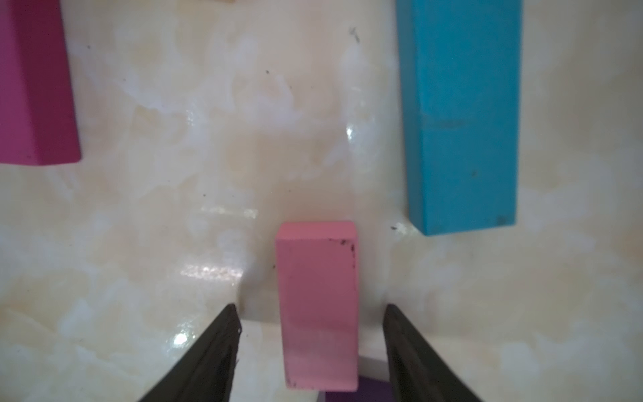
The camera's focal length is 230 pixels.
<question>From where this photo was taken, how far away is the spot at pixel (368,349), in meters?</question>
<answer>The depth is 0.103 meters.</answer>
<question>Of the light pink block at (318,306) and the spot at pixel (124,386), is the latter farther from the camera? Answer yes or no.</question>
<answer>Yes.</answer>
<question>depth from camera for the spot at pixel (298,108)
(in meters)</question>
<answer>Maybe 0.084 meters.</answer>
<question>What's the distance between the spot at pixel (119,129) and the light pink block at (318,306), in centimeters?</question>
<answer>Roughly 9.9 centimeters.</answer>
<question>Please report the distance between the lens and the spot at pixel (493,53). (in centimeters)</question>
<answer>That's 6.5 centimeters.</answer>
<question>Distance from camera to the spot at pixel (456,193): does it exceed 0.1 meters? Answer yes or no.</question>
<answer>No.</answer>
